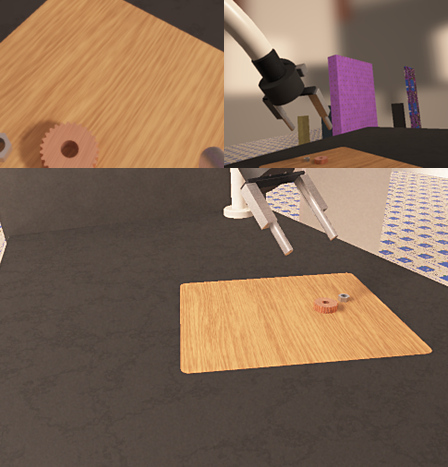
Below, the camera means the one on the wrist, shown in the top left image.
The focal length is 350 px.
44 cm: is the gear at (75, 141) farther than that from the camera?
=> nope
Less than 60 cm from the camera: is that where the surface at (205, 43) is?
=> yep
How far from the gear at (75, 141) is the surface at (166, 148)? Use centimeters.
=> 6.2 cm
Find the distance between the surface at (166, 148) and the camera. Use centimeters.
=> 24.4 cm
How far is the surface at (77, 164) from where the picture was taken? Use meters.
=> 0.217 m
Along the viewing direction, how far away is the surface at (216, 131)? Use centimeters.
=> 25.6 cm
